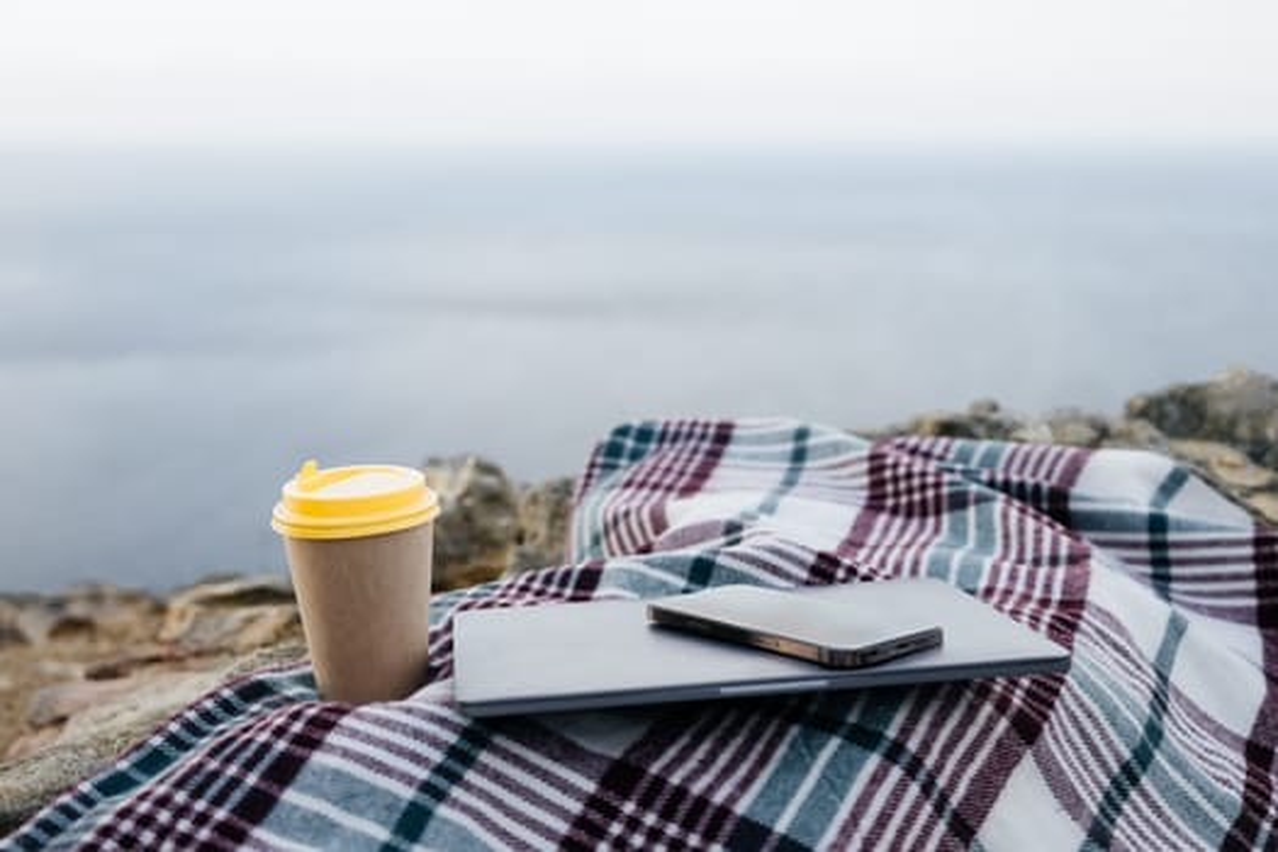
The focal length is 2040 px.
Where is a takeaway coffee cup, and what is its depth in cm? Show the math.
Pixel: (361, 575)
Edge pixels: (349, 468), (376, 699)
Size in pixels = √((376 − 349)² + (699 − 468)²) = 233 px
Physical size ≈ 11.8 cm
Depth = focal length × physical size ÷ size in pixels = 2040 × 11.8 ÷ 233 = 103.3 cm
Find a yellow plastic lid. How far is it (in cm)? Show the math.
Pixel: (354, 502)
Edge pixels: (276, 507), (434, 495)
Size in pixels = √((434 − 276)² + (507 − 495)²) = 158 px
Physical size ≈ 7.9 cm
Depth = focal length × physical size ÷ size in pixels = 2040 × 7.9 ÷ 158 = 102.0 cm
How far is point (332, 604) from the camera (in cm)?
103.7
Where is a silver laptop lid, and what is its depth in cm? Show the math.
Pixel: (712, 668)
Edge pixels: (458, 663), (1062, 648)
Size in pixels = √((1062 − 458)² + (663 − 648)²) = 604 px
Physical size ≈ 29.7 cm
Depth = focal length × physical size ÷ size in pixels = 2040 × 29.7 ÷ 604 = 100.3 cm
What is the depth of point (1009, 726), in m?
1.045
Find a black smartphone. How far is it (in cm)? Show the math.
Pixel: (794, 626)
Edge pixels: (648, 604), (938, 643)
Size in pixels = √((938 − 648)² + (643 − 604)²) = 293 px
Physical size ≈ 14.2 cm
Depth = focal length × physical size ÷ size in pixels = 2040 × 14.2 ÷ 293 = 98.9 cm
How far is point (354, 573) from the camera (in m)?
1.027
